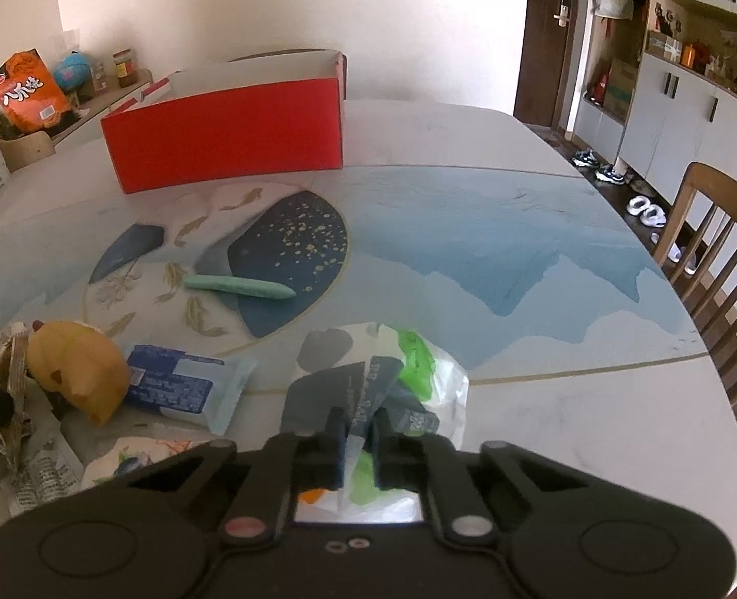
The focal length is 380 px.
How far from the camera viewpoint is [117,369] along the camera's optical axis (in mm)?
173

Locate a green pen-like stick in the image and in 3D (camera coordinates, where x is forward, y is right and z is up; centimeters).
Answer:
(240, 287), at (26.4, -9.1, 0.9)

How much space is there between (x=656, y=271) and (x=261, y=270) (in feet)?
1.208

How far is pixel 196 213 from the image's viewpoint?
353 mm

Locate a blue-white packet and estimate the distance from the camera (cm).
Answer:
(183,384), 19.5 cm

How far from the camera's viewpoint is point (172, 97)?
0.490 metres

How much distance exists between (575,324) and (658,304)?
109 millimetres

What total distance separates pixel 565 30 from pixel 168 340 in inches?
129.74

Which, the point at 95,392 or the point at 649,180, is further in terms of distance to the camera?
the point at 649,180

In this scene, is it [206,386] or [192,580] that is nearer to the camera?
[192,580]

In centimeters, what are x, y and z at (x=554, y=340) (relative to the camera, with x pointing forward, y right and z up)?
(24.0, 12.7, -2.6)

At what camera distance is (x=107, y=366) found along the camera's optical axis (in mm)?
166

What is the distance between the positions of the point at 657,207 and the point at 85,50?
284.9 centimetres

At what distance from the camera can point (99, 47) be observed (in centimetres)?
89.1

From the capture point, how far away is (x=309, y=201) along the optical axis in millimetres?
362

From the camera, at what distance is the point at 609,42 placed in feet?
6.279

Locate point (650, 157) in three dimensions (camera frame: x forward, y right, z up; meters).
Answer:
(1.746, 1.701, 0.889)

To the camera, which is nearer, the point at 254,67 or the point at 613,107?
the point at 254,67

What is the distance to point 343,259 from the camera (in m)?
0.298
